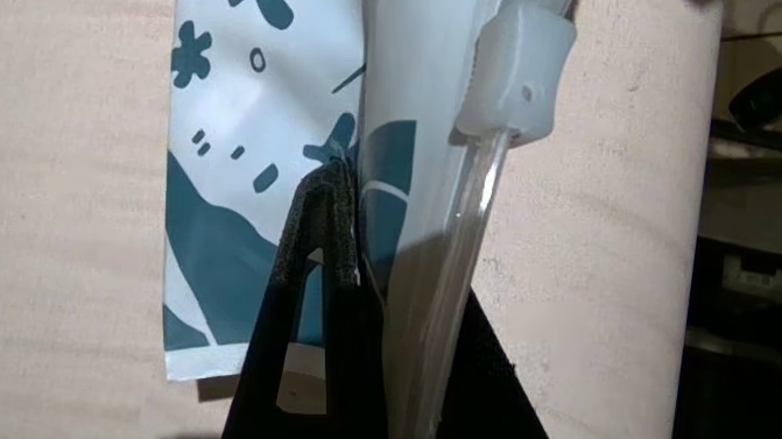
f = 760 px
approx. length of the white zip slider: 13 mm
